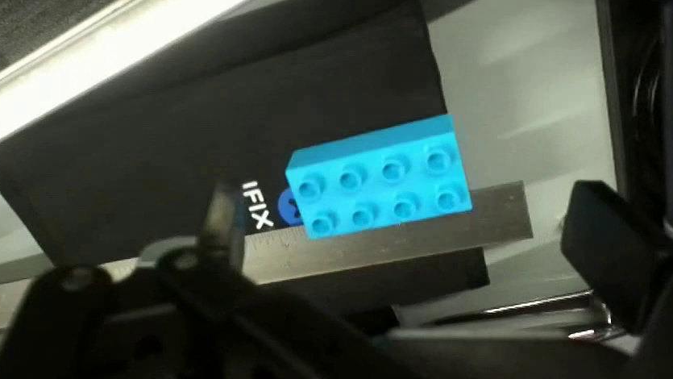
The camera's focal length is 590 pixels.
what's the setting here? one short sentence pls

A pale surface with a black sheet or cloth laid over part of it.

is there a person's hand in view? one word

No

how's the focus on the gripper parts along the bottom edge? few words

Blurry, out of focus

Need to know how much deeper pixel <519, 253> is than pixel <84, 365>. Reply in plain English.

About 8.2 inches further away.

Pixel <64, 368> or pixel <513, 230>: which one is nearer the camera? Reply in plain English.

Pixel <64, 368> is closest.

